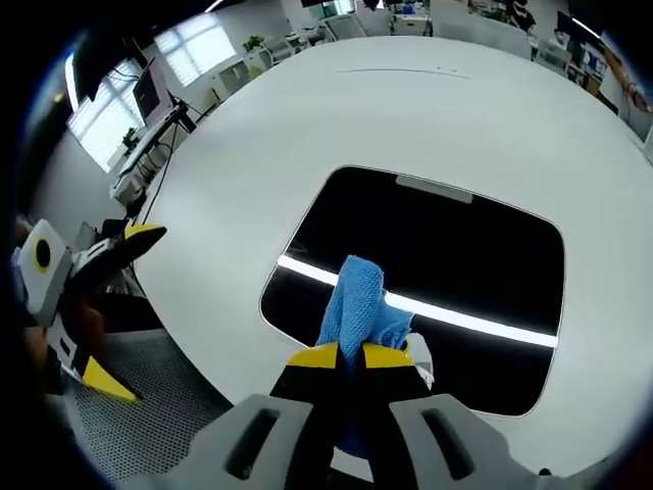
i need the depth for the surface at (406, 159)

Around 19.7cm.

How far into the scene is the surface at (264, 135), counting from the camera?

Around 30.3cm.

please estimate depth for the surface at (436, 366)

Around 10.9cm.

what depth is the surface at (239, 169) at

Around 27.3cm.

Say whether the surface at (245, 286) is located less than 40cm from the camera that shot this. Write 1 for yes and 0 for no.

1

